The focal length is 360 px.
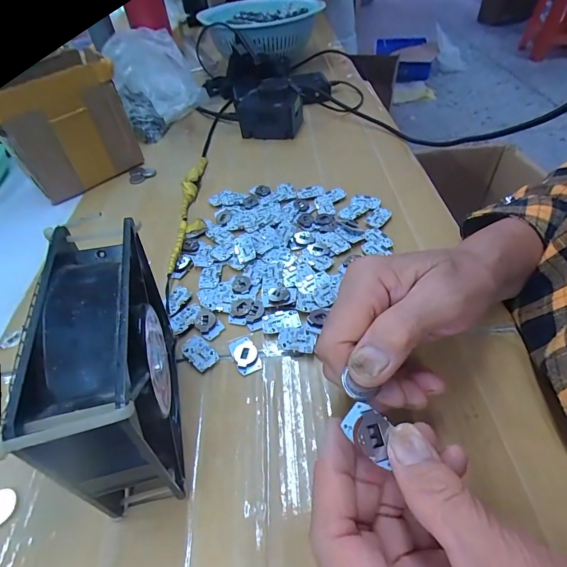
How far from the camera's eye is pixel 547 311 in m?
0.242

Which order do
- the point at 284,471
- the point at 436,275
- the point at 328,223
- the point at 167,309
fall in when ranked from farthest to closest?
the point at 328,223
the point at 167,309
the point at 284,471
the point at 436,275

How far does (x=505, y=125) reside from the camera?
2.045 m

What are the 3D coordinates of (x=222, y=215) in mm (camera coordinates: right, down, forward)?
(-63, -71, 370)

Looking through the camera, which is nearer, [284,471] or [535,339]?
[284,471]

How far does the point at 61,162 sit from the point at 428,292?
1.389 ft

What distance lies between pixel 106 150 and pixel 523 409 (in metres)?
0.485

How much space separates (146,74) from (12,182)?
0.224 metres

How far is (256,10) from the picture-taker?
673 millimetres

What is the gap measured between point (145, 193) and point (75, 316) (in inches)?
13.29

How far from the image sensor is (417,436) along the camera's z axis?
156mm

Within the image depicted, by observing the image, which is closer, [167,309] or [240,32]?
[167,309]

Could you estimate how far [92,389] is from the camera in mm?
141

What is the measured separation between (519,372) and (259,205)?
275mm

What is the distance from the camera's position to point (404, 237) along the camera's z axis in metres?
0.336

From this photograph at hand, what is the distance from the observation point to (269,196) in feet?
1.275

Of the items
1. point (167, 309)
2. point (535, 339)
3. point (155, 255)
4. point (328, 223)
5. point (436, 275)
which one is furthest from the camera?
point (155, 255)

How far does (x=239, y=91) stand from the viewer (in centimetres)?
54.4

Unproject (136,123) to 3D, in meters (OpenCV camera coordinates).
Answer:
(-0.206, -0.224, 0.498)

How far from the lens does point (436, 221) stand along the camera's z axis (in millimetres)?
388

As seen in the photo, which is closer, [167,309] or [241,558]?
[241,558]

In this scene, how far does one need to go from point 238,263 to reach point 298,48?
52.4cm

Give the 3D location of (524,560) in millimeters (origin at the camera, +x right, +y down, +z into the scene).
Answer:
(74, 85, 109)
